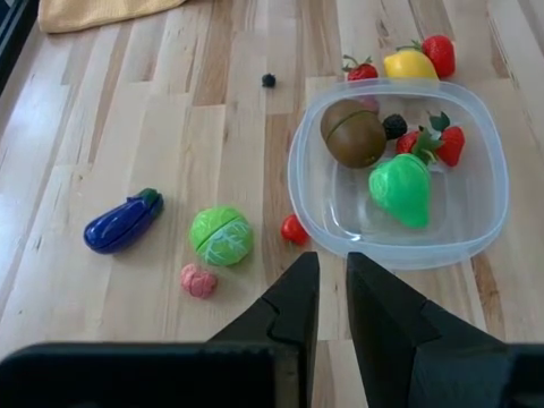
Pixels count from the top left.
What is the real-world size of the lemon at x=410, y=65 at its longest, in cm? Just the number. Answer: 4.8
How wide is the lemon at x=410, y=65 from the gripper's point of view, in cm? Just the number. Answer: 3.0
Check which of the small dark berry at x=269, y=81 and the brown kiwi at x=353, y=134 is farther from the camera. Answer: small dark berry
